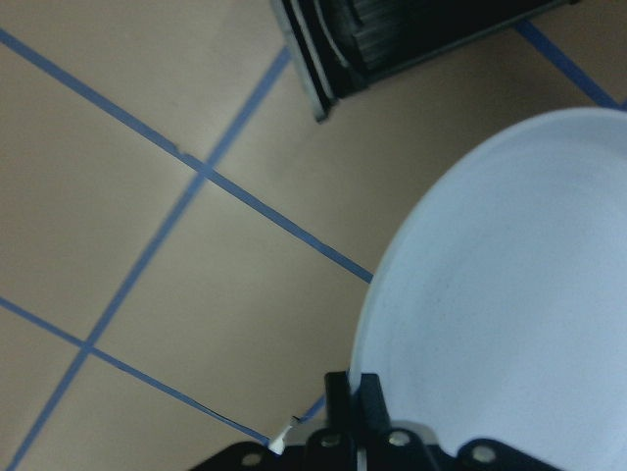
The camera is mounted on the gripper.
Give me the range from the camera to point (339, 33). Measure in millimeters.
The depth is 326 millimeters.
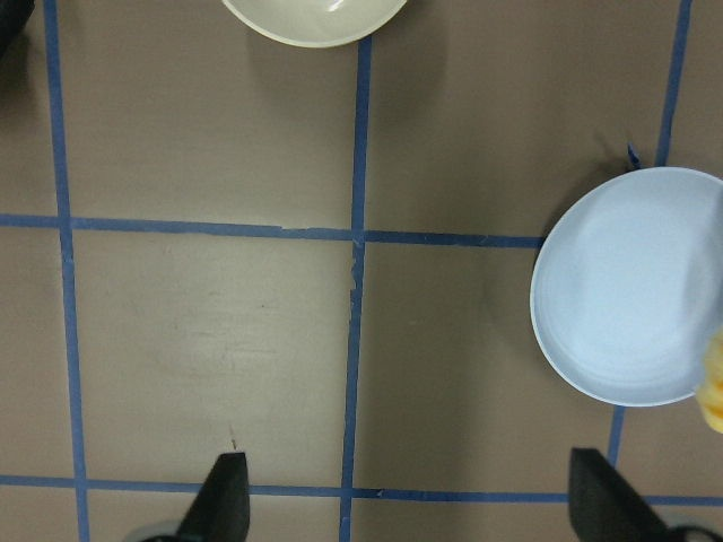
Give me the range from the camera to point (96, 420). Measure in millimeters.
The depth is 464 millimeters.
